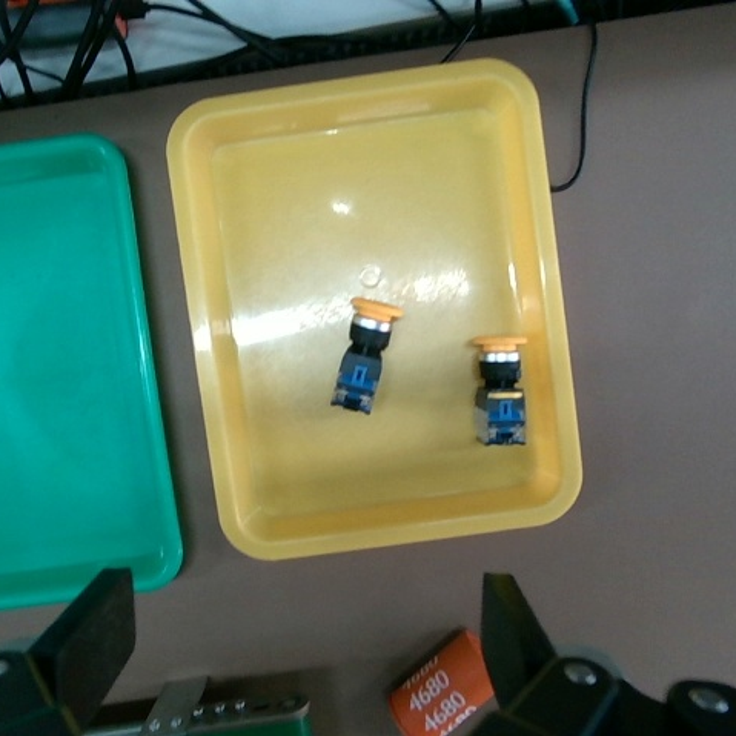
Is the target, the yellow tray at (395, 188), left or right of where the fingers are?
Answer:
right
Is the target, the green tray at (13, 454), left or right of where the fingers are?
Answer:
left
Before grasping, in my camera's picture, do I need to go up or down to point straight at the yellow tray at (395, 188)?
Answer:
up
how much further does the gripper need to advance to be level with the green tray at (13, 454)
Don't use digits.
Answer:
twenty-nine centimetres
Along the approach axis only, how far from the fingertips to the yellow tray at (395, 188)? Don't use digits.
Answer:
thirty centimetres
